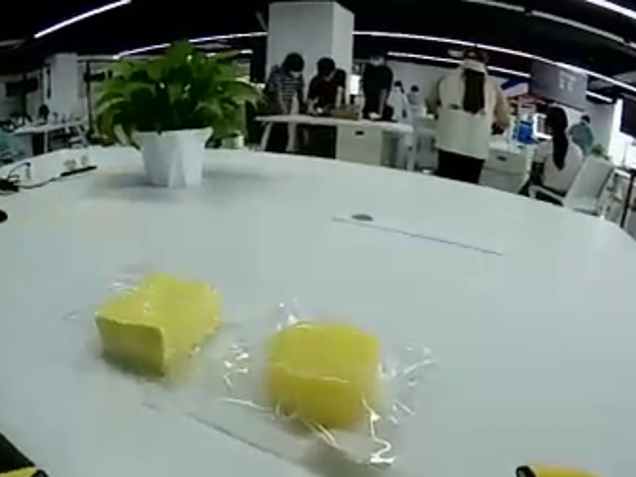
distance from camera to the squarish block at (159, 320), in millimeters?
296 mm.
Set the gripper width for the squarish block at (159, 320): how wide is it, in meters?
0.10 m.
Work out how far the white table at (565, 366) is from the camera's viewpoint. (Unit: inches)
12 in.
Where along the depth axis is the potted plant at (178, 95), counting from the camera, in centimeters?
71 cm.
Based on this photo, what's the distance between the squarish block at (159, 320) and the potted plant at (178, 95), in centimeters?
61 cm.
